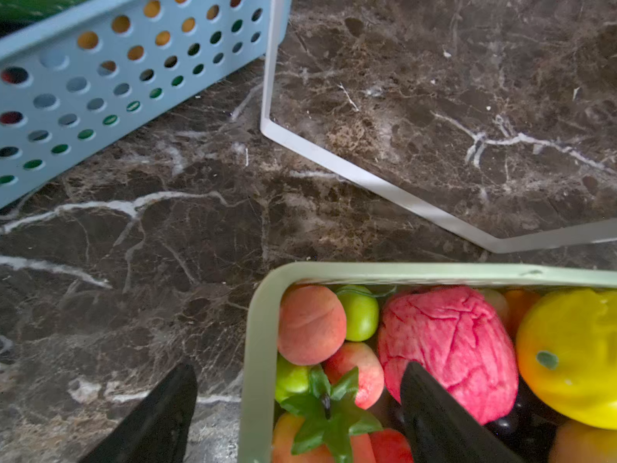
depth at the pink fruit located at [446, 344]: 0.124 m
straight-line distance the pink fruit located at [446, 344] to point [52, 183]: 0.240 m
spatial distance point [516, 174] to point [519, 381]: 0.156 m
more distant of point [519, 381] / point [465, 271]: Point [519, 381]
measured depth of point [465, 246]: 0.208 m
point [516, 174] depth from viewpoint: 0.229 m
